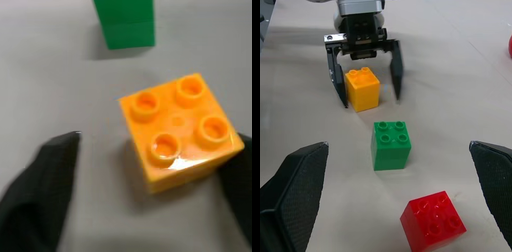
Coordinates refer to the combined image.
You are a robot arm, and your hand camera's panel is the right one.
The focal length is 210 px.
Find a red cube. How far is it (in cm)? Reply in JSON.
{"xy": [432, 221], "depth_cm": 13.6}
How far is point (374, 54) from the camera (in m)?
0.280
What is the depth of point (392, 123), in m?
0.193
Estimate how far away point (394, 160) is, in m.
0.190
